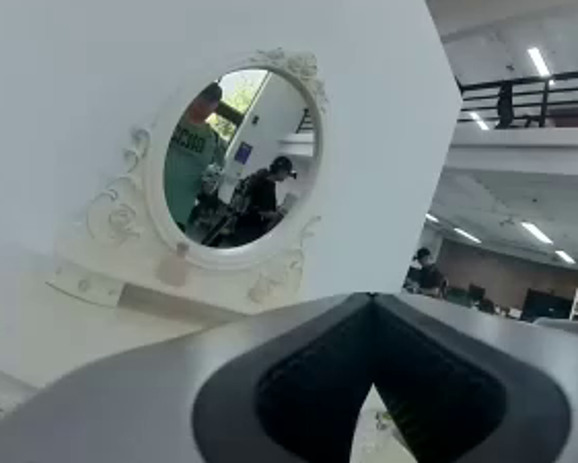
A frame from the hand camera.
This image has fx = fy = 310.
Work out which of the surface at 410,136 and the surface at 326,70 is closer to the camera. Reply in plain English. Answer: The surface at 326,70, it seems.
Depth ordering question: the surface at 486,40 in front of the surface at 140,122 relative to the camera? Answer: No.
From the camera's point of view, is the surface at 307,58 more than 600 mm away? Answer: Yes.
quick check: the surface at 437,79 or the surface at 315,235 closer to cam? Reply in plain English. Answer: The surface at 315,235, I think.
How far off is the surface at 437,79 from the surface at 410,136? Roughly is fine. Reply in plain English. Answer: roughly 369 mm
